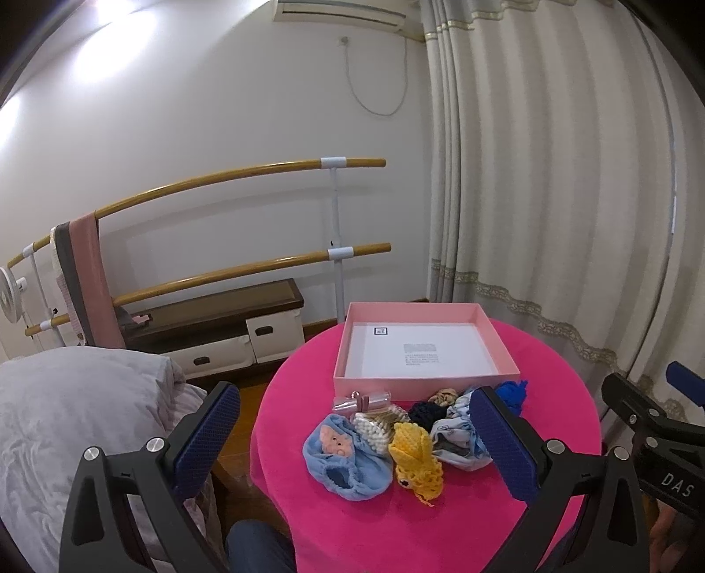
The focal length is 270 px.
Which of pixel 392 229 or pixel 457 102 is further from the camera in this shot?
pixel 392 229

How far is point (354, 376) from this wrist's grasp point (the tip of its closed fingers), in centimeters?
37.3

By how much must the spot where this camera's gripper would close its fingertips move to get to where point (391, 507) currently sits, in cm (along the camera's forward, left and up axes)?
(14.3, -4.2, -20.8)

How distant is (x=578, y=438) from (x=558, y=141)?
121.2 cm

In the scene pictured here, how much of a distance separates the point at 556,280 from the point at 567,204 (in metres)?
0.37

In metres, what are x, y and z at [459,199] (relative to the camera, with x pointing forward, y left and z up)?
(1.556, -0.638, 0.675)

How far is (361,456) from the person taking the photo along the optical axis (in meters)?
0.34

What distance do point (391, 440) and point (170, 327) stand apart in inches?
56.01

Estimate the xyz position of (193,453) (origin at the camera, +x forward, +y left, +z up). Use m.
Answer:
(0.070, 0.053, -0.047)

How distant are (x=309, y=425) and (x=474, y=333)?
1.362 feet

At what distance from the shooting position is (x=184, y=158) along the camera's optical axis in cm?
122.2

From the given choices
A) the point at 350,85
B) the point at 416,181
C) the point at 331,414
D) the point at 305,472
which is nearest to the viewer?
the point at 305,472

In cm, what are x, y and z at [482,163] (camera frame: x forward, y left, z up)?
(135.1, -73.4, 84.3)

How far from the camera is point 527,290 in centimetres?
131.1

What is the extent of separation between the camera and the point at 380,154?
5.583ft

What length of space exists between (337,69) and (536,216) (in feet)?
4.92

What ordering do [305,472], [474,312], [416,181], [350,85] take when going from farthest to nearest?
[416,181], [350,85], [474,312], [305,472]

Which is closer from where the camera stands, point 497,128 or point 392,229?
point 497,128

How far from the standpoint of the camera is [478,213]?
1.54 meters

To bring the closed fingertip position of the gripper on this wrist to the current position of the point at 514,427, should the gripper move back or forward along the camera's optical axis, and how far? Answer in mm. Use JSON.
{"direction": "back", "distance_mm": 51}

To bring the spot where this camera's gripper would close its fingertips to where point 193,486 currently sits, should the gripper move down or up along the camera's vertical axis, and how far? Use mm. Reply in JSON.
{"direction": "down", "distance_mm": 24}

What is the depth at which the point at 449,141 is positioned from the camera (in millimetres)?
1423

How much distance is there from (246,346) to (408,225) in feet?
4.68

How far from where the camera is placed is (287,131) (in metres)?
1.41

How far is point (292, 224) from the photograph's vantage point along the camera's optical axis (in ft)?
5.55

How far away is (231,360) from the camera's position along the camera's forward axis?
147.3cm

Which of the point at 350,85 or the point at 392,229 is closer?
the point at 350,85
